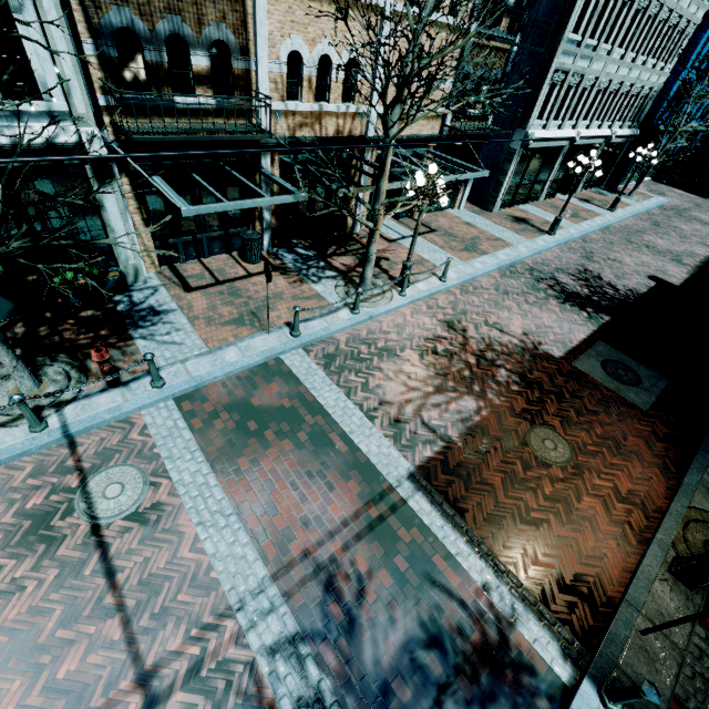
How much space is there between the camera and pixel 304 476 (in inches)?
256

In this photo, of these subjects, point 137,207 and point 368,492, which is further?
point 137,207

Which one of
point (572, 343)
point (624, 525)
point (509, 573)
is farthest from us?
point (572, 343)

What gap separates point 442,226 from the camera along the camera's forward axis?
1622 cm

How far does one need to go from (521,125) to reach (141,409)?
18.8m

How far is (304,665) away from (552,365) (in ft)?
29.7

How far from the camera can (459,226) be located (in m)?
16.5

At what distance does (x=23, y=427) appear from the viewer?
20.7 feet

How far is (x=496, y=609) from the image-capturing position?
5367 millimetres

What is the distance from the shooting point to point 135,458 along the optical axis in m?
6.34

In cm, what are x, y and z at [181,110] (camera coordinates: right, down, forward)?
(-418, -589, 855)

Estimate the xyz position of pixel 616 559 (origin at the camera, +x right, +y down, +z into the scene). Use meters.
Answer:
(4.58, 3.59, 6.19)

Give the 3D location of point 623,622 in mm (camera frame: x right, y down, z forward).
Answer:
(4058, 4042, 5355)

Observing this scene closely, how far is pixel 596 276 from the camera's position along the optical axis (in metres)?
14.8

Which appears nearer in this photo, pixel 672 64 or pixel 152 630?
pixel 152 630

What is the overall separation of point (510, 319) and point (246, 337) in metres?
8.17

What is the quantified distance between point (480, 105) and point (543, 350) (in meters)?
11.2

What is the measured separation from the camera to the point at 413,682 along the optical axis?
4.62m

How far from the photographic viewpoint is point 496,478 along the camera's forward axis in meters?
7.06

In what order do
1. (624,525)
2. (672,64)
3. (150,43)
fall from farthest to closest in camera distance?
1. (672,64)
2. (150,43)
3. (624,525)

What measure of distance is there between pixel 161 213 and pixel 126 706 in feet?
33.6

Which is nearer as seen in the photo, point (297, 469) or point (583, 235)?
point (297, 469)

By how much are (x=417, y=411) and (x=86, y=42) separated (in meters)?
10.0
